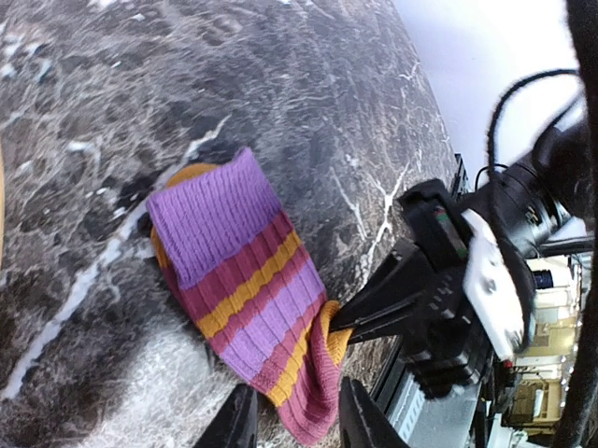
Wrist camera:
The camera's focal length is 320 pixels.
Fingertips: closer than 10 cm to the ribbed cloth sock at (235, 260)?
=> Yes
